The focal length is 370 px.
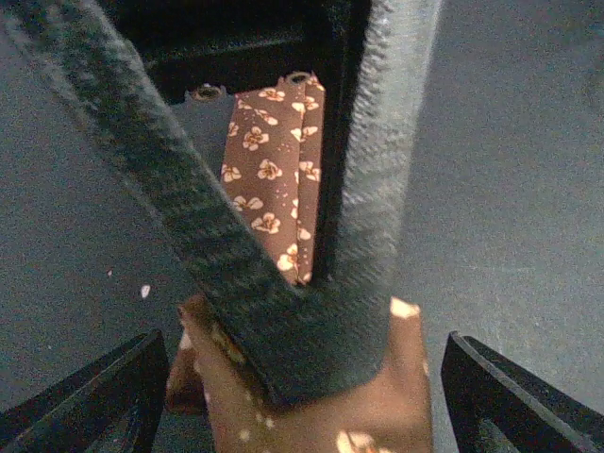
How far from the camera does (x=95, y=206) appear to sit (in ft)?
0.507

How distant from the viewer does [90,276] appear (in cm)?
14.0

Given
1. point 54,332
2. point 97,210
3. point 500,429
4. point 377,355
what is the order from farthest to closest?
point 97,210, point 54,332, point 500,429, point 377,355

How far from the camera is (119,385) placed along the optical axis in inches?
2.85

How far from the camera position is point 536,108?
6.65 inches

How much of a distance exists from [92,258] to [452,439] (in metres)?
0.141

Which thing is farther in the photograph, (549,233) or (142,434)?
(549,233)

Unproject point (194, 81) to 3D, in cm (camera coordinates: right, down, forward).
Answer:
(-2.2, -3.0, 7.4)

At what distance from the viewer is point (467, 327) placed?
125mm

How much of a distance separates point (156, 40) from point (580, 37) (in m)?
0.222

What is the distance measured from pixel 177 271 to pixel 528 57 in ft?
0.646

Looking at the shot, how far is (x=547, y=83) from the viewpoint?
0.578ft

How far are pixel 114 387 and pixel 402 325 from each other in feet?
0.183

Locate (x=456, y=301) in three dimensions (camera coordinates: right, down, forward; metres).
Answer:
(0.054, 0.025, 0.129)

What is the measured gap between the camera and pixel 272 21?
68mm

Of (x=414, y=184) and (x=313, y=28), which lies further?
(x=414, y=184)

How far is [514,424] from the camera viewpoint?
64 millimetres

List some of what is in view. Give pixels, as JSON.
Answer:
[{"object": "tie", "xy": [268, 179]}]
